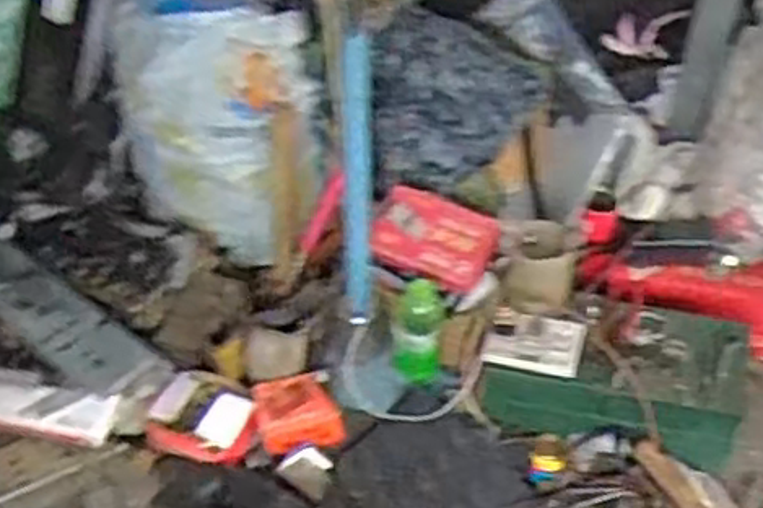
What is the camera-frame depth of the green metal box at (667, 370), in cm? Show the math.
Opposite edges: (484, 362), (746, 411)
Real size across the view: about 35.6 cm
Size in pixels = sqrt((746 - 484)^2 + (411 - 362)^2) = 267 px
Focal length: about 1060 px
Distance = focal length * real size / size in pixels = 1060 * 35.6 / 267 = 141.3 cm
